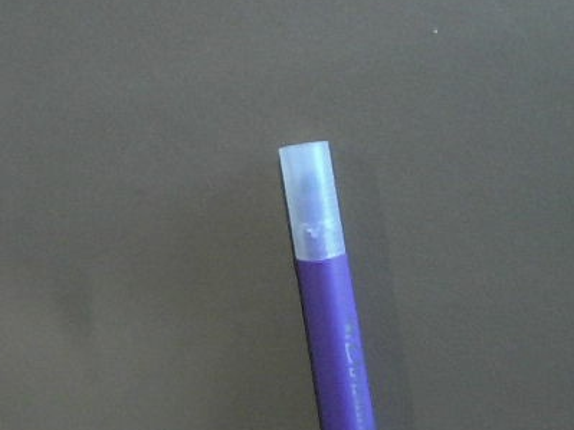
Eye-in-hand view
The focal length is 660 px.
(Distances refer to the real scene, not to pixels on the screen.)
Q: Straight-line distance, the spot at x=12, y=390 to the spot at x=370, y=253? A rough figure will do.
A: 0.13 meters
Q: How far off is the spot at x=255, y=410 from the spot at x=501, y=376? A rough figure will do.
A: 0.08 meters
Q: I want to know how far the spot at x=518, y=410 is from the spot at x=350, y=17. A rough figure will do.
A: 0.13 meters
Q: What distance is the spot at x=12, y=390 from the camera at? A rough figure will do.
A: 0.23 meters
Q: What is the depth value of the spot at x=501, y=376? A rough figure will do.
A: 0.22 meters
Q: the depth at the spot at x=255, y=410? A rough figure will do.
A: 0.22 meters
